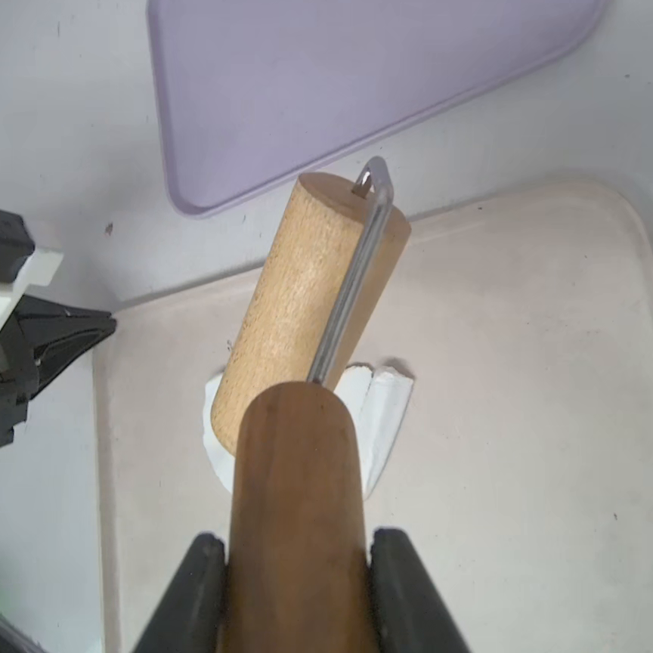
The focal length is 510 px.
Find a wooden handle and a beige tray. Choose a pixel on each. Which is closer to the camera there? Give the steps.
Wooden handle: at (298, 640), depth ≈ 6.6 cm
Beige tray: at (550, 489), depth ≈ 24.5 cm
Comparison: 6.6 < 24.5
Closer: wooden handle
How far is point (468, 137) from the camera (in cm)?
29.1
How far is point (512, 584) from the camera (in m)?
0.247
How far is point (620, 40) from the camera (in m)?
0.261
